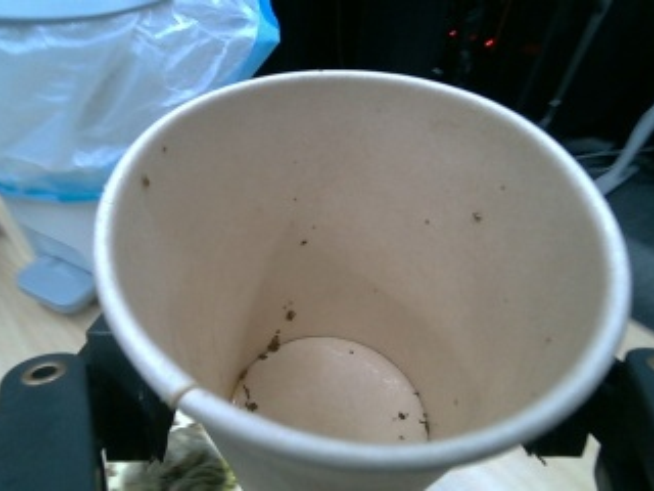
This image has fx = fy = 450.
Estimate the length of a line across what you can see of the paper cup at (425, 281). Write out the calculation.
True size ~ 7.3 cm
Edges: (99, 281), (630, 281)
Apparent size = 630 - 99 = 531 px
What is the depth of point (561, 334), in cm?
7.0
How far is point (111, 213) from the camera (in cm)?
6.9
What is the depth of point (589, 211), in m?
0.07
